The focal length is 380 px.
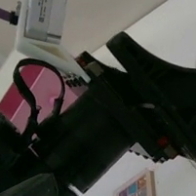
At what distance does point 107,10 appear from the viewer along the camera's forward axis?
0.861m

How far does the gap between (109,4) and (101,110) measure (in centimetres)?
60.7

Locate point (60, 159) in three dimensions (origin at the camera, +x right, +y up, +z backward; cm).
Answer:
(-2.5, -4.3, -27.3)

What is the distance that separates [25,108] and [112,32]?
34.3 centimetres

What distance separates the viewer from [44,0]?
10.54 inches

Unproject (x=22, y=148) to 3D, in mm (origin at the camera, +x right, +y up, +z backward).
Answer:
(-49, -34, -267)

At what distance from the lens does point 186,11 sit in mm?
684

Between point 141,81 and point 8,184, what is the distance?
10.7cm

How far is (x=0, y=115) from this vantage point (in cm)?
26.2

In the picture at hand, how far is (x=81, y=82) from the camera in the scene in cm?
27.9

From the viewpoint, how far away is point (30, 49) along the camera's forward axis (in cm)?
26.8

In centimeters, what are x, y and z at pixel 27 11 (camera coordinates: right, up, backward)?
(-4.4, 5.5, -26.8)

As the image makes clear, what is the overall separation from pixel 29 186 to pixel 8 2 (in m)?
0.844

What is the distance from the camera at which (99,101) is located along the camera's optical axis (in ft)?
0.892

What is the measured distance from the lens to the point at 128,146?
0.942 feet

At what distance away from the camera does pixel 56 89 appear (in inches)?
25.79
